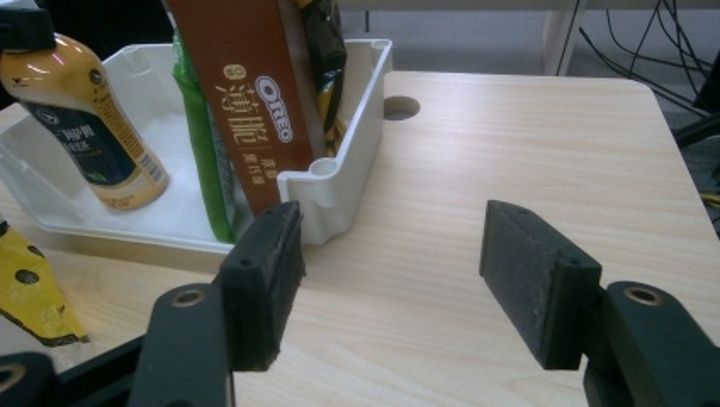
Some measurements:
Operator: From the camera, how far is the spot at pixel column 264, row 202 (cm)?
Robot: About 25.2 cm from the camera.
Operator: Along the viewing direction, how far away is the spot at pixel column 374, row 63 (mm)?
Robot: It's about 330 mm away.
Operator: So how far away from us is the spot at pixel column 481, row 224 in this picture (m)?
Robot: The depth is 0.276 m.
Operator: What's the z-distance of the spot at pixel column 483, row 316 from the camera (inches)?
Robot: The camera is 8.8 in from the spot at pixel column 483, row 316.
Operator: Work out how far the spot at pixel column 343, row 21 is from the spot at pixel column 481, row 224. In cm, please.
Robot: Estimated: 224.1 cm.
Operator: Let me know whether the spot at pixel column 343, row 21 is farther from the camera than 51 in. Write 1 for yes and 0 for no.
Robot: 1
